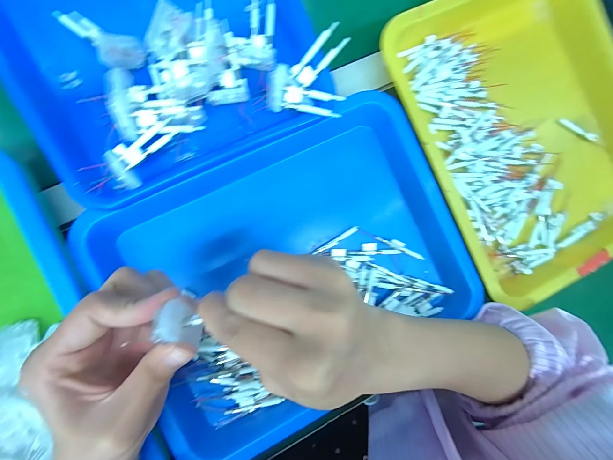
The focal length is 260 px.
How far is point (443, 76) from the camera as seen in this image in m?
0.287

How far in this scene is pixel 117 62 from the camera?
0.217m

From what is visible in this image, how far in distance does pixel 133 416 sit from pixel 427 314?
0.265 metres

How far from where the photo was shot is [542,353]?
0.676ft

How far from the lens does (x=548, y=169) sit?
0.312 m

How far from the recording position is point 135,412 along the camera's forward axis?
129 millimetres

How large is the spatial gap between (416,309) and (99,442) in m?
0.272

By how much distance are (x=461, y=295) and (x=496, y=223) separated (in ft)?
0.304

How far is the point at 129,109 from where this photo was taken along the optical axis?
0.222 m

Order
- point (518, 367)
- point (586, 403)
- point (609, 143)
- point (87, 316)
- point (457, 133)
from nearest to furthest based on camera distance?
point (87, 316)
point (586, 403)
point (518, 367)
point (457, 133)
point (609, 143)

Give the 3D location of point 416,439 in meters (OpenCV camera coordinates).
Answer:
(0.090, 0.171, 0.213)

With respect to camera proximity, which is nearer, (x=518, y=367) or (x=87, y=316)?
(x=87, y=316)

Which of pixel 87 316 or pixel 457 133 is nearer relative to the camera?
pixel 87 316

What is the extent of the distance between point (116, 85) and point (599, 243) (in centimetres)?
52.5

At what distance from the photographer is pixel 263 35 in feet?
0.802

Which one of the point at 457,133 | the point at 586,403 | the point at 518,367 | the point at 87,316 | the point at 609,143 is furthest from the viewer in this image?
the point at 609,143

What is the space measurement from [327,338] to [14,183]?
266 mm

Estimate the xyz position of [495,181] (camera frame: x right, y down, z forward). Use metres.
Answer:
(0.213, -0.055, 0.294)

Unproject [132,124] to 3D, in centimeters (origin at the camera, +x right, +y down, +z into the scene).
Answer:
(-15.0, -9.1, 22.3)

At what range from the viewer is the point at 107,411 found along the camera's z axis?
0.128 metres

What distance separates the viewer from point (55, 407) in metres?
0.125

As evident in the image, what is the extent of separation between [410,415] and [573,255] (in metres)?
0.263

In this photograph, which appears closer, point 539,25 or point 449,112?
point 449,112
